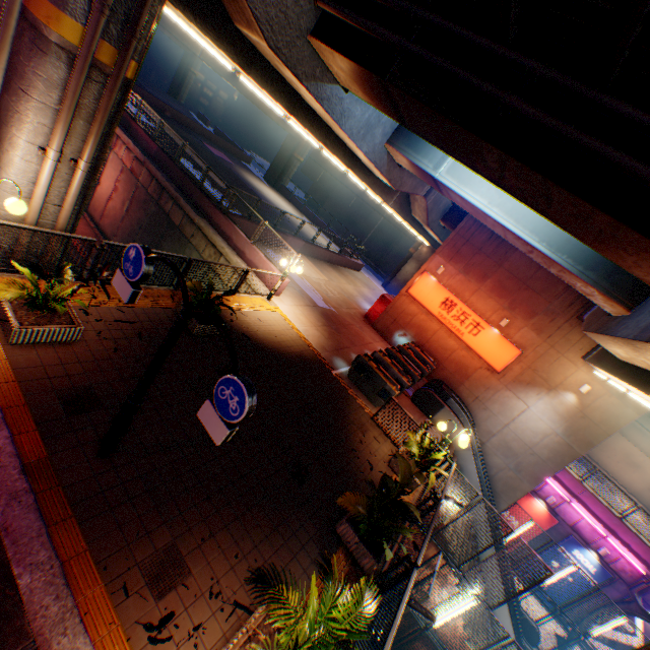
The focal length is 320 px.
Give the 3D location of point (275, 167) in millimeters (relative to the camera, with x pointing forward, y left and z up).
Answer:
(40969, 6209, 19908)

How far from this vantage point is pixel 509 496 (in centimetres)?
1730

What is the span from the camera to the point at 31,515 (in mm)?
4215

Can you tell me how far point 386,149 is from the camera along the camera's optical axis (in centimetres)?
1271

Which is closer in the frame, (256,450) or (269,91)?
(256,450)

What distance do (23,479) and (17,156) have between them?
5979 millimetres

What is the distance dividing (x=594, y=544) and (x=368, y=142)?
25026 millimetres

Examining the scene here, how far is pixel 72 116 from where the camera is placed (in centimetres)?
609

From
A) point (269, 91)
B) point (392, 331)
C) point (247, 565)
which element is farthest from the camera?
point (392, 331)

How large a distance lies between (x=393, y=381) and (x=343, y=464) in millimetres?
4441

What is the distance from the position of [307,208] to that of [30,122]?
3525 centimetres

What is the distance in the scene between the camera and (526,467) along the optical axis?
16.9 m

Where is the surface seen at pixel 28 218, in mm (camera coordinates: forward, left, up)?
(6820, 6213, 2227)

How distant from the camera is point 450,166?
444 inches

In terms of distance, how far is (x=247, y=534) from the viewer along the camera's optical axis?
19.0 feet

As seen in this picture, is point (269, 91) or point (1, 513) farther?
point (269, 91)

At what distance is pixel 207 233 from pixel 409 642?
1860cm

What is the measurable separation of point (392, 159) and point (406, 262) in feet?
68.2

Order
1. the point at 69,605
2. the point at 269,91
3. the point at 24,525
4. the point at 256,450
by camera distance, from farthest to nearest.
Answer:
the point at 269,91, the point at 256,450, the point at 24,525, the point at 69,605

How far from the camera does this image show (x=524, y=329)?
16.8 meters

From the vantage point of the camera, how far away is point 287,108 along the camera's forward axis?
10.3 m

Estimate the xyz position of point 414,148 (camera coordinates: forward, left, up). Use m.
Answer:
(11.86, -3.28, 6.43)

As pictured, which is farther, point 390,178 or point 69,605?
point 390,178
